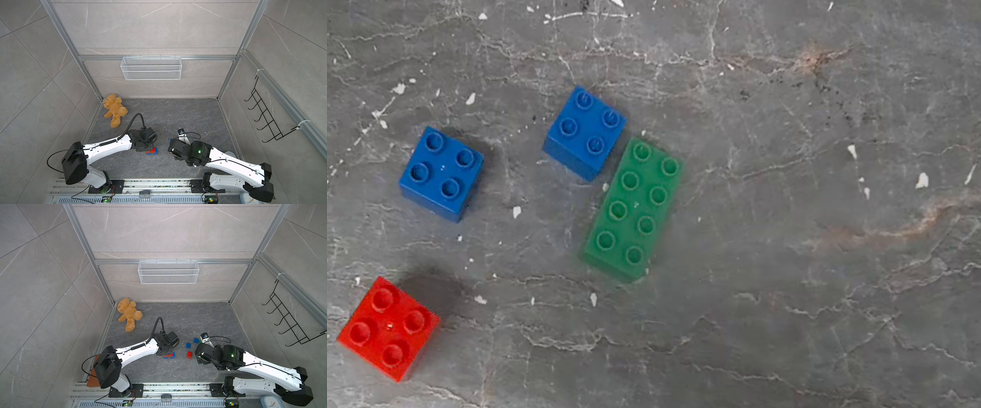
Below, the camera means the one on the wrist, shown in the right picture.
Find the distance between point (637, 263) and the camera.
From the viewpoint of this photo, point (637, 263) is 28.4 cm away.
Tell me the distance from the camera to the green long brick seen at (632, 208).
The distance from the camera to the green long brick seen at (632, 208) comes out to 29.3 cm.
Estimate the distance from the camera to the red brick seen at (391, 329).
The range from the camera to the red brick seen at (391, 329) is 22.5 cm.
Which is the far one, point (469, 148) or point (797, 6)?
As for point (469, 148) and point (797, 6), the farther away is point (797, 6).
Estimate how far the red brick seen at (391, 329) lies from the green long brick seen at (632, 208) in the physical scene.
distance from the green long brick seen at (632, 208) to the red brick seen at (391, 329) is roughly 12.9 cm
Point (433, 21) is how far from the camera?
The image puts point (433, 21) at a depth of 30.6 cm.
